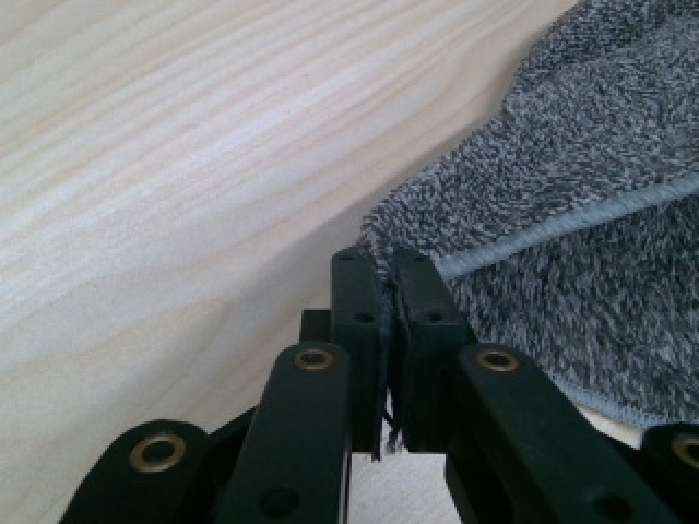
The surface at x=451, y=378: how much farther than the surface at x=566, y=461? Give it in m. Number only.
0.023

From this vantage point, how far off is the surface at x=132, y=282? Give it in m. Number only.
0.135

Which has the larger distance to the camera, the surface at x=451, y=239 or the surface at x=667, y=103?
surface at x=667, y=103

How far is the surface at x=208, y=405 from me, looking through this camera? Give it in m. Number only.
0.129

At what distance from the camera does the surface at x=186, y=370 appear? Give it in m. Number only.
0.131

